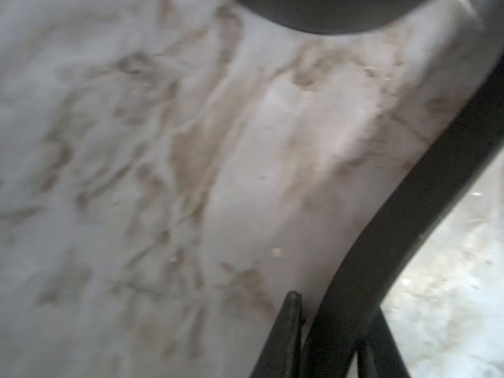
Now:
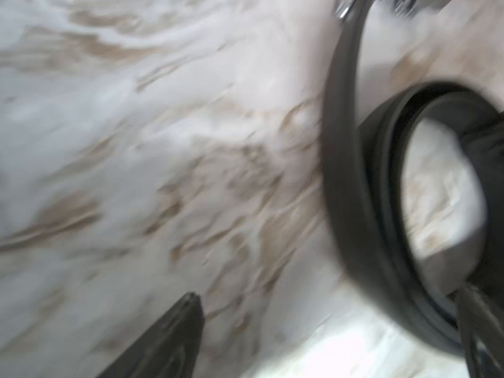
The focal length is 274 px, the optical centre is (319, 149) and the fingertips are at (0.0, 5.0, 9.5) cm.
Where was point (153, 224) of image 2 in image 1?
[49, 178]
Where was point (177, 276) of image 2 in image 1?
[91, 224]
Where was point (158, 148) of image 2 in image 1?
[26, 95]
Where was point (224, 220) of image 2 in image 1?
[123, 154]
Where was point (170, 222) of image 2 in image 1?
[66, 170]
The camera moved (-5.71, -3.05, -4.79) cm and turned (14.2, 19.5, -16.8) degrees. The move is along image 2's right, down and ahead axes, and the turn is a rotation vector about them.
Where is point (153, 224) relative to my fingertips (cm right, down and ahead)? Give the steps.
In image 1: (49, 178)
Lens distortion: small
Corrected for the turn = (49, 178) rotated by (-14.2, -19.5, 16.8) degrees = (-266, 135)
Shift in x = -266 - 153 = -419 px
Pixels from centre = -266 - 319 = -585 px
Depth = (focal length × move right - pixels from centre × move ahead) / shift = (274 × (-5.71) - (-585) × (-4.79)) / (-419) = (-1564.54 - 2802.15) / (-419) = -4366.69 / (-419) = 10.4 cm
Right of the camera = (x - centre x) × depth / focal length = (153 - 319) × 10.4 / 274 = -6.3 cm
Down from the camera = (y - centre y) × depth / focal length = (224 - 149) × 10.4 / 274 = 2.8 cm
From the fingertips = (right, down, depth) - fingertips = (-6.3, 2.8, 10.4) - (0.0, 5.0, 9.5) = (-6.3, -2.2, 0.9) cm
Is that point where the fingertips would close? no
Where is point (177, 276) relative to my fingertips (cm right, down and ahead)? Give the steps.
In image 1: (91, 224)
Lens distortion: small
Corrected for the turn = (91, 224) rotated by (-14.2, -19.5, 16.8) degrees = (-224, 230)
Shift in x = -224 - 177 = -401 px
Pixels from centre = -224 - 319 = -543 px
Depth = (focal length × move right - pixels from centre × move ahead) / shift = (274 × (-5.71) - (-543) × (-4.79)) / (-401) = (-1564.54 - 2600.97) / (-401) = -4165.51 / (-401) = 10.4 cm
Right of the camera ≈ -5.4 cm
Down from the camera ≈ 4.5 cm
From the fingertips = (right, down, depth) - fingertips = (-5.4, 4.5, 10.4) - (0.0, 5.0, 9.5) = (-5.4, -0.5, 0.9) cm
Is that point where the fingertips would close? no
